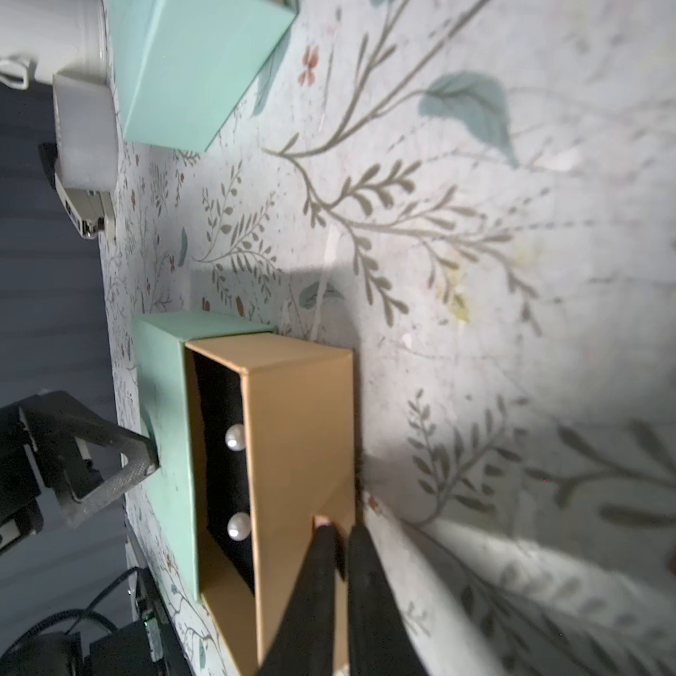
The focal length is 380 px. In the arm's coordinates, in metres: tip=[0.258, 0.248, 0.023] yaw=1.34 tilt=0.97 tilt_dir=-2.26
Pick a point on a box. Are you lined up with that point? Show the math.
Box: pixel (193, 47)
Going straight down, the gripper lands at: (388, 527)
Error right in the image: about -0.060 m
Error up in the image: about 0.131 m
Image right, in the arm's axes = (cos(yaw), sin(yaw)) = (cos(1.34), sin(1.34)) = (0.229, 0.973)
Image up, in the arm's axes = (-sin(yaw), cos(yaw)) = (-0.973, 0.229)
Move = error right * image right + error up * image up = -0.060 * (0.229, 0.973) + 0.131 * (-0.973, 0.229) = (-0.141, -0.028) m
Goal = tip + move = (0.258, 0.248) + (-0.141, -0.028) = (0.117, 0.220) m
Distance to move = sqrt((-0.141)^2 + (-0.028)^2) = 0.144 m
Lined up (within 0.02 m)? 0.144 >= 0.02, so no
